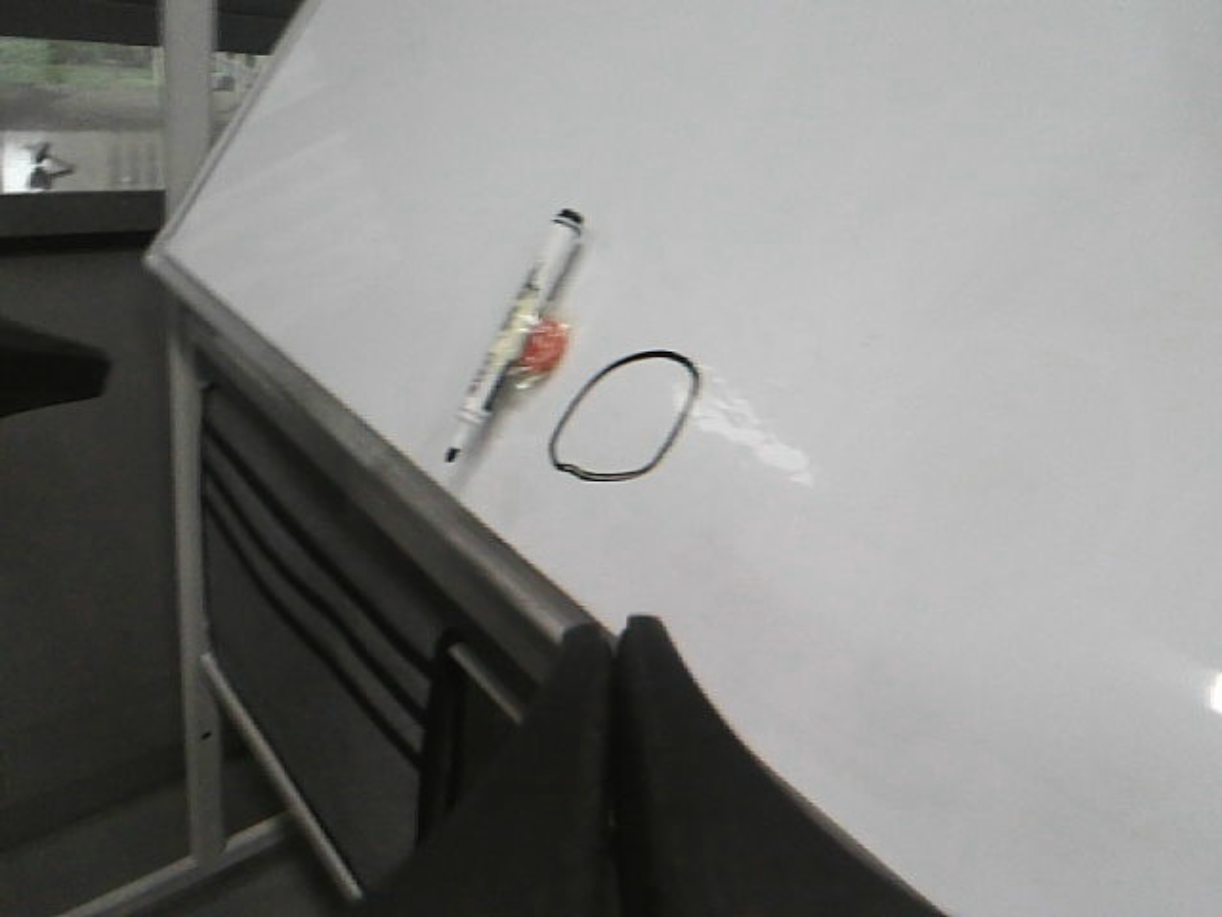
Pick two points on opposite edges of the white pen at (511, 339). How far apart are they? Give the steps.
True span ~ 14.0 cm
Edge pixels: (451, 461), (575, 213)
Span in the image = sqrt((575 - 451)**2 + (461 - 213)**2) = 277 px
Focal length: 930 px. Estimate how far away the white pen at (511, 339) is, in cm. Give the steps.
Distance from the camera = focal length * true span / span in the image = 930 * 14.0 / 277 = 47.0 cm
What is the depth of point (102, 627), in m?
1.129
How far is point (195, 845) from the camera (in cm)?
116.6
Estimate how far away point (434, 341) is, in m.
0.526
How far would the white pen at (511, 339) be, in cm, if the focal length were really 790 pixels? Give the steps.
Distance from the camera = focal length * true span / span in the image = 790 * 14.0 / 277 = 39.9 cm
